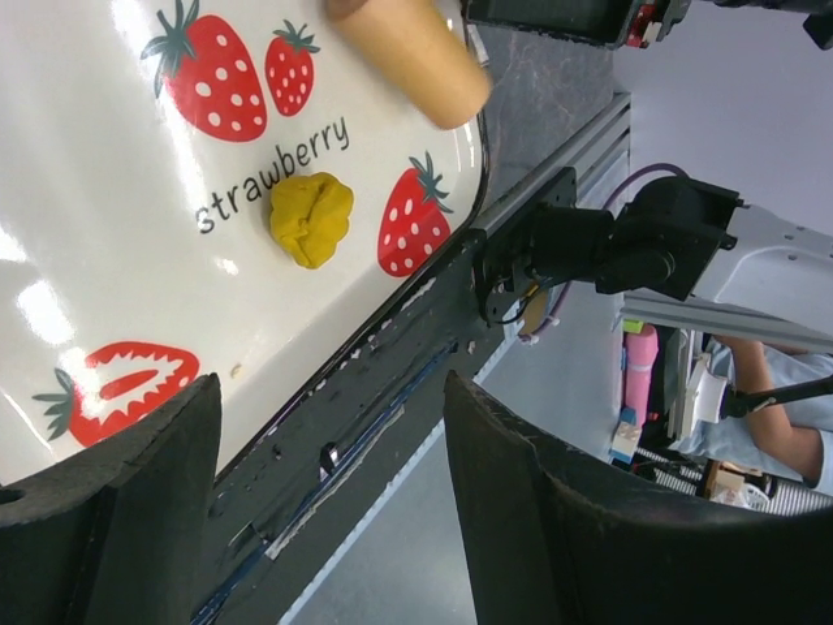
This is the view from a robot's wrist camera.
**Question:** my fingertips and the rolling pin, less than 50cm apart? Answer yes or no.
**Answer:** Yes

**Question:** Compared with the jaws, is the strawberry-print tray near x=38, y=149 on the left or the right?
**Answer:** Left, that's it.

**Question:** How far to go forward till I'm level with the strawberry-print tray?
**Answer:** About 8.3cm, forward only.

